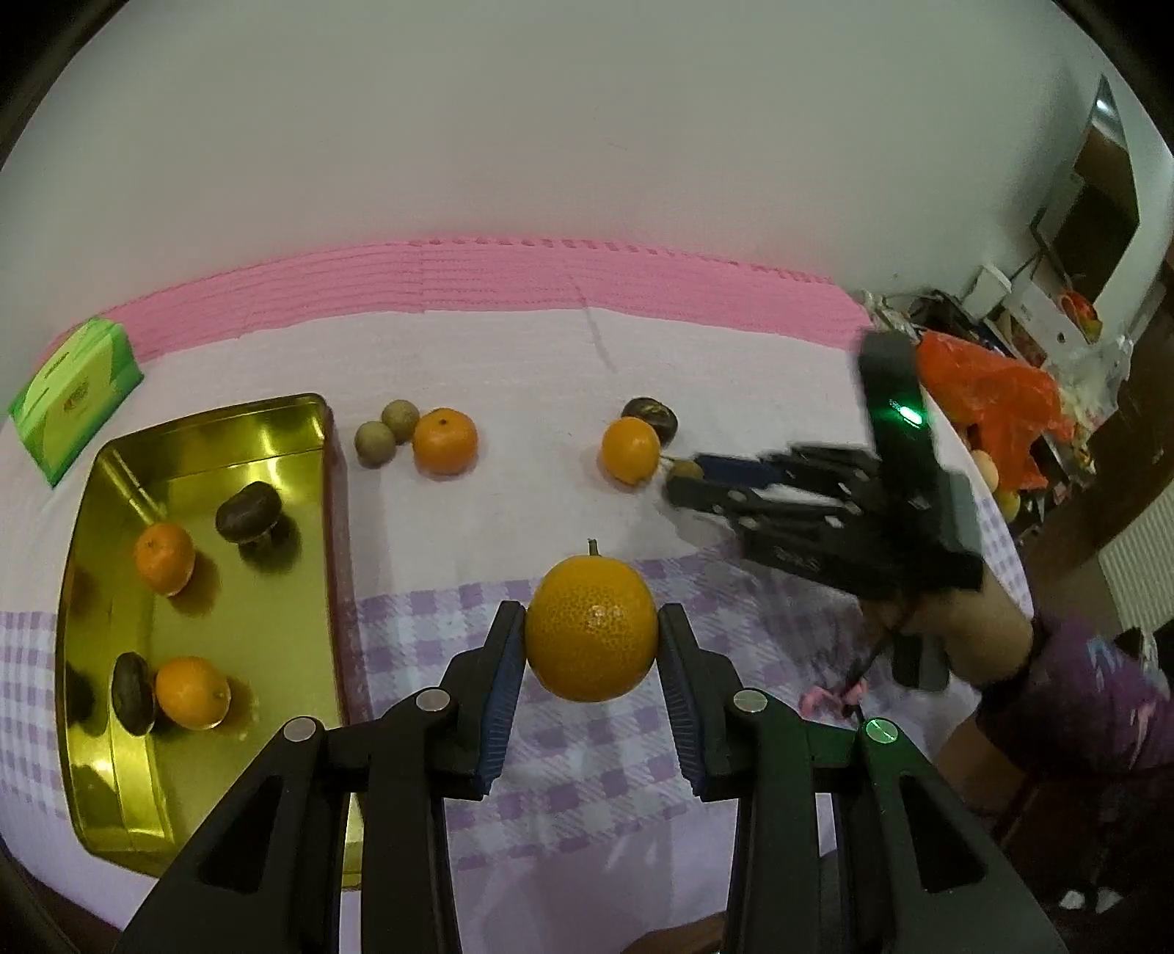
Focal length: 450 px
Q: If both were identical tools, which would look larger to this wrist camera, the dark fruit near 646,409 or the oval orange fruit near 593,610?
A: the oval orange fruit
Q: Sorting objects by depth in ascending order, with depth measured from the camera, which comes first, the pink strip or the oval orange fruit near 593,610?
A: the oval orange fruit
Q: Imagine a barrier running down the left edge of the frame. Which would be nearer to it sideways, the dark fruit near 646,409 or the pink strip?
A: the pink strip
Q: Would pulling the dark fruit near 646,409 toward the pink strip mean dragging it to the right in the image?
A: no
